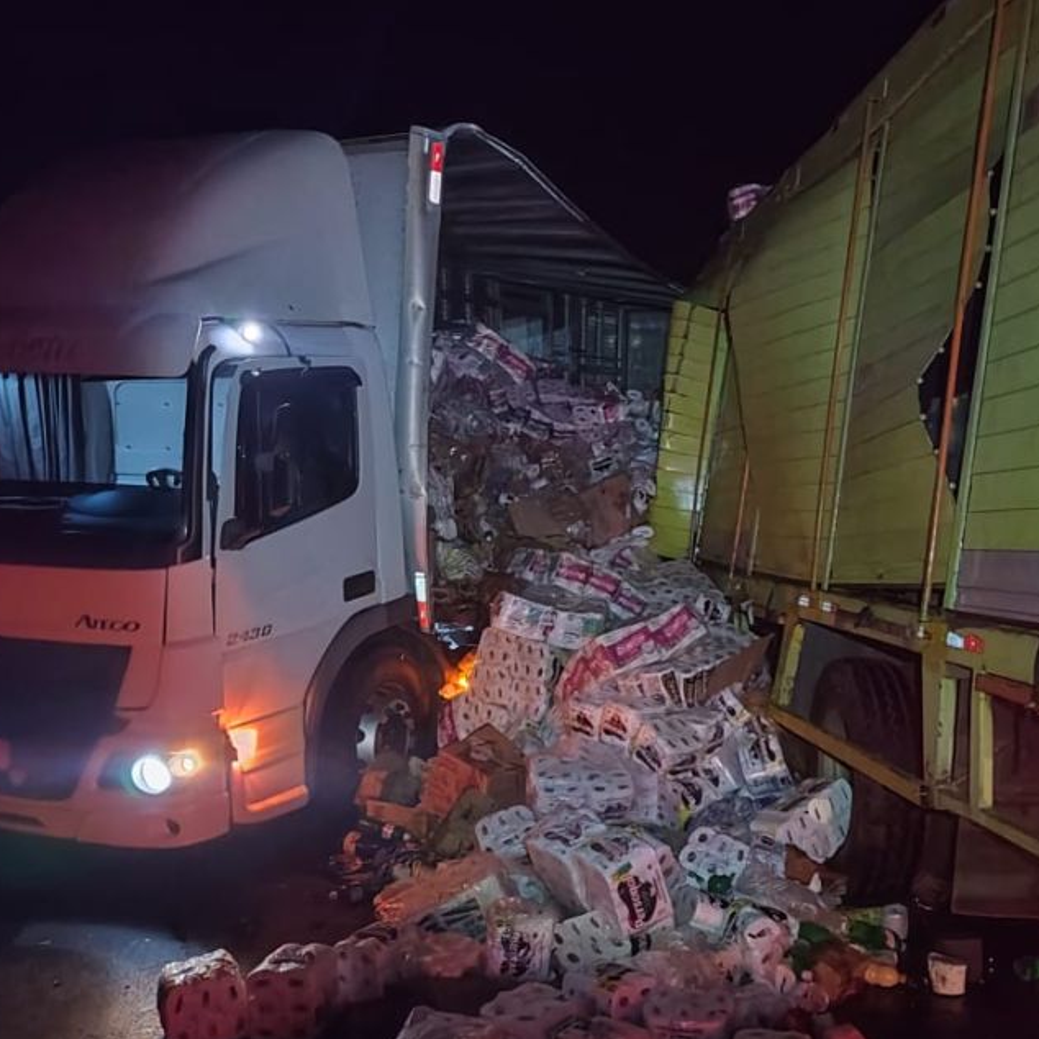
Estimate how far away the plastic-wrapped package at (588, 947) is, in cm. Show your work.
Opposite edges: (554, 947), (631, 947)
Physical size ≈ 31.3 cm
Size in pixels = 631 - 554 = 77 px
Focal length ≈ 1070 px
Distance from the camera = focal length · physical size / size in pixels = 1070 · 31.3 / 77 = 434.9 cm
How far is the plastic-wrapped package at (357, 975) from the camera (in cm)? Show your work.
Opposite edges: (360, 935), (360, 1004)
Physical size ≈ 26.7 cm
Size in pixels = 1004 - 935 = 69 px
Distance from the camera = focal length · physical size / size in pixels = 1070 · 26.7 / 69 = 414.0 cm
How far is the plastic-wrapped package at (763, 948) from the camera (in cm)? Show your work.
Opposite edges: (763, 908), (764, 980)
Physical size ≈ 28.6 cm
Size in pixels = √((764 - 763)² + (980 - 908)²) = 72 px
Distance from the camera = focal length · physical size / size in pixels = 1070 · 28.6 / 72 = 425.0 cm
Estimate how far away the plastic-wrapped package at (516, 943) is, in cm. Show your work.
Opposite edges: (521, 898), (521, 979)
Physical size ≈ 32.6 cm
Size in pixels = 979 - 898 = 81 px
Distance from the camera = focal length · physical size / size in pixels = 1070 · 32.6 / 81 = 430.6 cm
